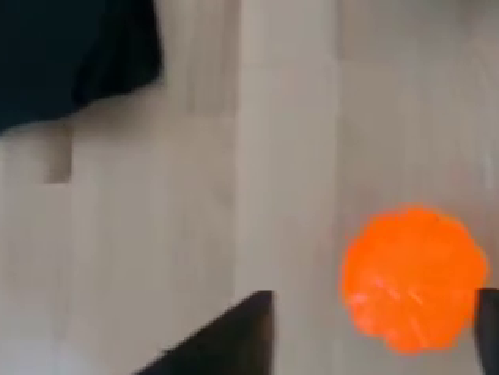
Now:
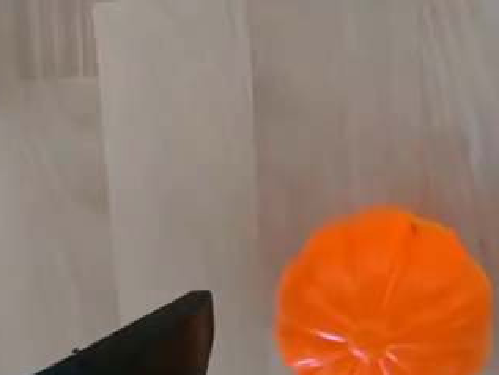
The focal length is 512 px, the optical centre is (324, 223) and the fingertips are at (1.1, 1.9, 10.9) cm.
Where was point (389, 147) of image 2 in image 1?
[430, 172]
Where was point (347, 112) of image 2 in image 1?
[403, 148]
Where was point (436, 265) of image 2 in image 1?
[450, 242]
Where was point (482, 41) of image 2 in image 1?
out of view
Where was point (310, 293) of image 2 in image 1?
[365, 256]
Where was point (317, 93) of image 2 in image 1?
[383, 134]
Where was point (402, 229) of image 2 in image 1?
[428, 219]
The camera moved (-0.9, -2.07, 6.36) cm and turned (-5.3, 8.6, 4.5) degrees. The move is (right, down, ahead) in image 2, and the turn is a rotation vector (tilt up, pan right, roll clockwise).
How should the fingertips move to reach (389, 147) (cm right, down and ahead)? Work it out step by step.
Match in image 1: (430, 172)
Lens distortion: small
Without the rotation = (430, 172) rotated by (5.3, -8.6, -4.5) degrees = (347, 120)
Shift in x = 347 − 389 = -42 px
Pixels from centre = 347 − 324 = 23 px
Depth = (focal length × move right − pixels from centre × move ahead) / shift = (512 × (-0.9) − 23 × 6.36) / (-42) = (-460.8 − 146.28) / (-42) = -607.08 / (-42) = 14.5 cm
Right of the camera = (x − centre x) × depth / focal length = (389 − 324) × 14.5 / 512 = 1.8 cm
Down from the camera = (y − centre y) × depth / focal length = (147 − 223) × 14.5 / 512 = -2.2 cm
From the fingertips = (right, down, depth) − fingertips = (1.8, -2.2, 14.5) − (1.1, 1.9, 10.9) = (0.7, -4.1, 3.6) cm
Between the fingers? no
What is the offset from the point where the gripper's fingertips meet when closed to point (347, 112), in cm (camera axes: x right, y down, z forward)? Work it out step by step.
Match in image 1: (403, 148)
Lens distortion: small
Without the rotation = (403, 148) rotated by (5.3, -8.6, -4.5) degrees = (318, 97)
Shift in x = 318 − 347 = -29 px
Pixels from centre = 318 − 324 = -6 px
Depth = (focal length × move right − pixels from centre × move ahead) / shift = (512 × (-0.9) − (-6) × 6.36) / (-29) = (-460.8 − (-38.16)) / (-29) = -422.64 / (-29) = 14.6 cm
Right of the camera = (x − centre x) × depth / focal length = (347 − 324) × 14.6 / 512 = 0.7 cm
Down from the camera = (y − centre y) × depth / focal length = (112 − 223) × 14.6 / 512 = -3.2 cm
From the fingertips = (right, down, depth) − fingertips = (0.7, -3.2, 14.6) − (1.1, 1.9, 10.9) = (-0.4, -5.1, 3.7) cm
Between the fingers? no
